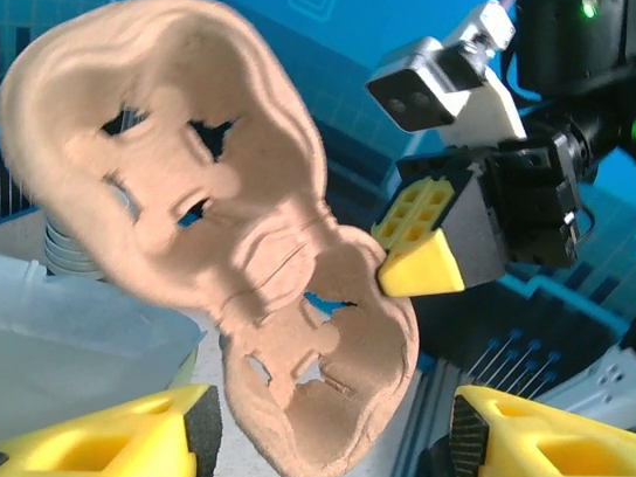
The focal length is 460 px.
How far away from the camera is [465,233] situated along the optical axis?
0.219 metres

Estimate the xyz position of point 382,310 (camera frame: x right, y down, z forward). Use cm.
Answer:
(3.3, 3.6, 23.0)

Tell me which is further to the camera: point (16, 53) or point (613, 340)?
point (613, 340)

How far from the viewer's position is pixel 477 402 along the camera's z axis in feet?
0.259

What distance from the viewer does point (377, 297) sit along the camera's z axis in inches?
8.90

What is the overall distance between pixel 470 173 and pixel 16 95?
0.186 m

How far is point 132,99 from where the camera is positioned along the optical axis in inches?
7.01

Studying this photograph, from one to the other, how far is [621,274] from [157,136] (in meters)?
0.729

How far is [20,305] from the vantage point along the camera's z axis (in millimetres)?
347

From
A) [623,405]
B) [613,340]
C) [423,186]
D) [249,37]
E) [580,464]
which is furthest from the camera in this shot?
[613,340]

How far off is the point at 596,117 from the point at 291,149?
0.651 feet

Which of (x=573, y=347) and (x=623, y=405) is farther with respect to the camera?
(x=573, y=347)

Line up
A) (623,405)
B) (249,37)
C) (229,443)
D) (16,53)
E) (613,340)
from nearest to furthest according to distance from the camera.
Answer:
(249,37)
(623,405)
(229,443)
(16,53)
(613,340)

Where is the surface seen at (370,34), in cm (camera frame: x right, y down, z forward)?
(7.9, -30.7, 68.2)

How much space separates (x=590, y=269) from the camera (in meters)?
0.695

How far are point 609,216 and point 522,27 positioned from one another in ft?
1.694

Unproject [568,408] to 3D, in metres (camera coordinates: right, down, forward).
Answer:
(0.253, 0.171, 0.448)

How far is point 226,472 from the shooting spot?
1.766ft

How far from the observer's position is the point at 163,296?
0.517 feet

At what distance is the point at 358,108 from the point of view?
2.410 feet

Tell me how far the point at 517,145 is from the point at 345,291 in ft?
0.380

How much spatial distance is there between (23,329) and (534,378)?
2.574 ft

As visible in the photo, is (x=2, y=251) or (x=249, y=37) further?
(x=2, y=251)
